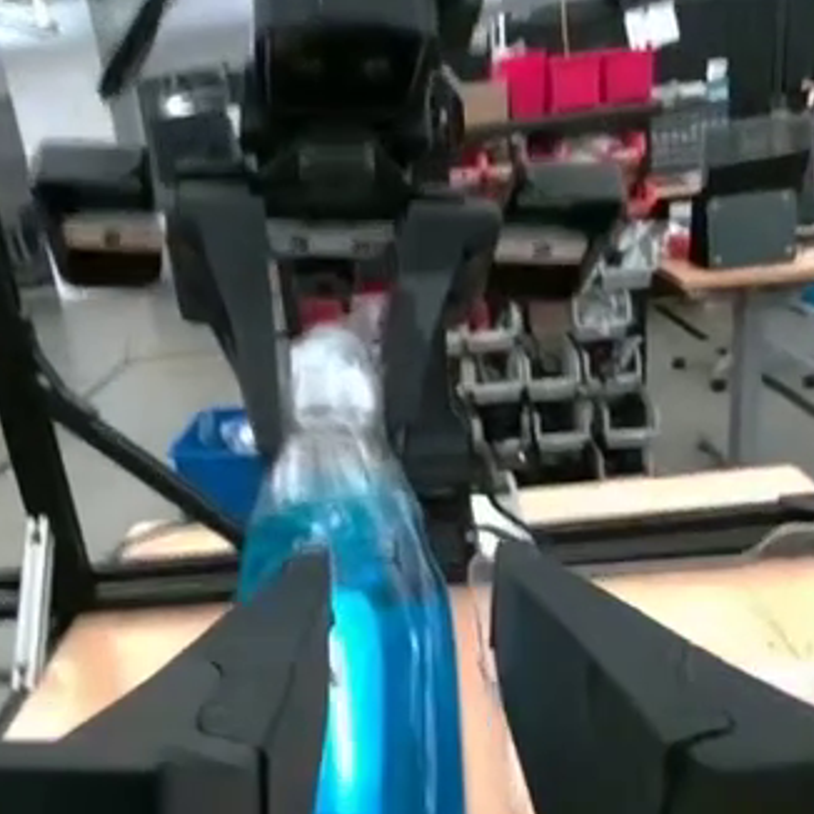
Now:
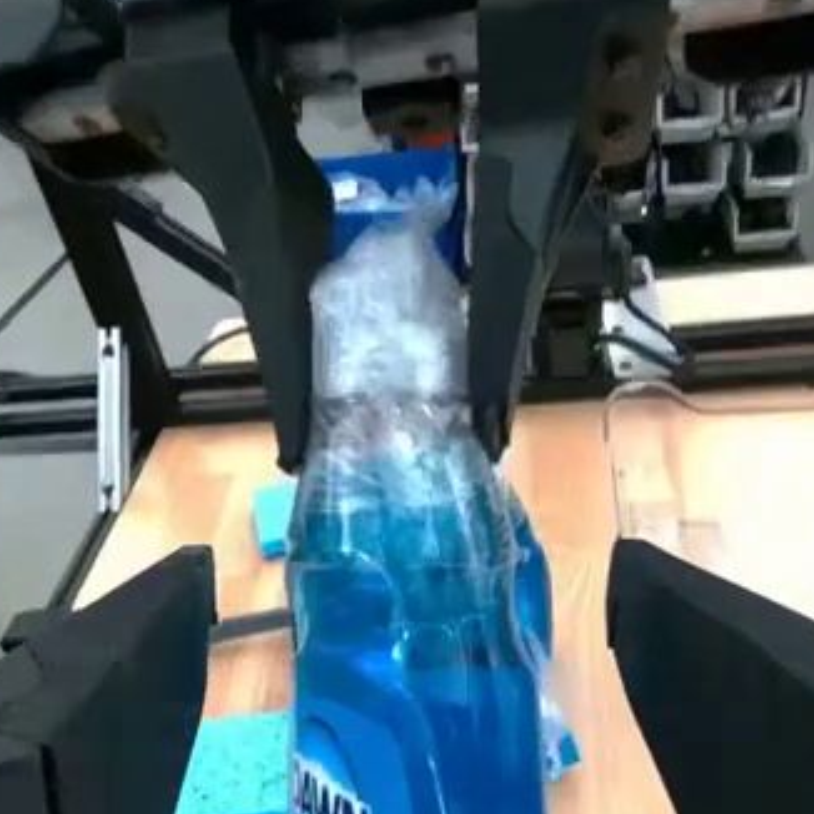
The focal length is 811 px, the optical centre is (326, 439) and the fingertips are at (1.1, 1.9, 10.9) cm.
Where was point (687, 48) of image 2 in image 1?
[493, 269]
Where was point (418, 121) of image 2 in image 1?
[326, 286]
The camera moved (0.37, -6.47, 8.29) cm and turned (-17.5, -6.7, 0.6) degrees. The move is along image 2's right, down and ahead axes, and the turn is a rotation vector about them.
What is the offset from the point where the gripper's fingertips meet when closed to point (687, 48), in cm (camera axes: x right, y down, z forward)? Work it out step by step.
Same point in image 1: (493, 269)
Lens distortion: small
Without the rotation = (493, 269) rotated by (17.5, 6.7, -0.6) degrees = (620, -31)
Disparity in y = -31 - 48 = -79 px
Pixels from centre = -31 - 439 = -470 px
Depth = (focal length * move down - pixels from centre * move ahead) / disparity = (811 * (-6.47) - (-470) * 8.29) / (-79) = (-5247.17 - (-3896.3)) / (-79) = -1350.87 / (-79) = 17.1 cm
Right of the camera = (x - centre x) * depth / focal length = (687 - 326) * 17.1 / 811 = 7.6 cm
Down from the camera = (y - centre y) * depth / focal length = (48 - 439) * 17.1 / 811 = -8.2 cm
From the fingertips = (right, down, depth) - fingertips = (7.6, -8.2, 17.1) - (1.1, 1.9, 10.9) = (6.5, -10.1, 6.2) cm
Between the fingers? no
